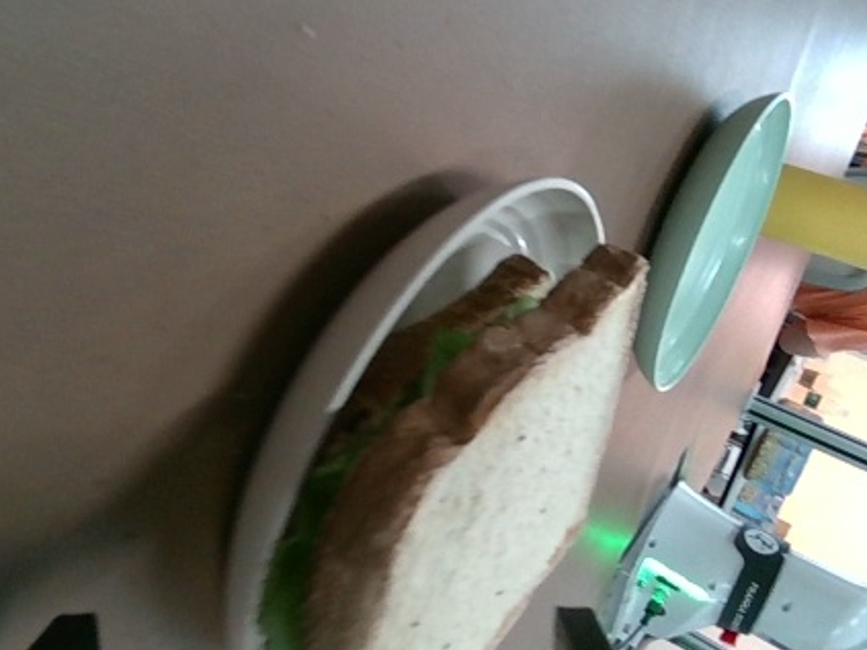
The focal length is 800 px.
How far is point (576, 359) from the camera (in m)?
0.221
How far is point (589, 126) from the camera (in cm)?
31.3
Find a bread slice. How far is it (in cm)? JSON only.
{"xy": [460, 511], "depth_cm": 19.4}
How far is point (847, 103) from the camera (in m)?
0.962
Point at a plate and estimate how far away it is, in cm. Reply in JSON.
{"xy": [677, 275], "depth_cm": 43.2}
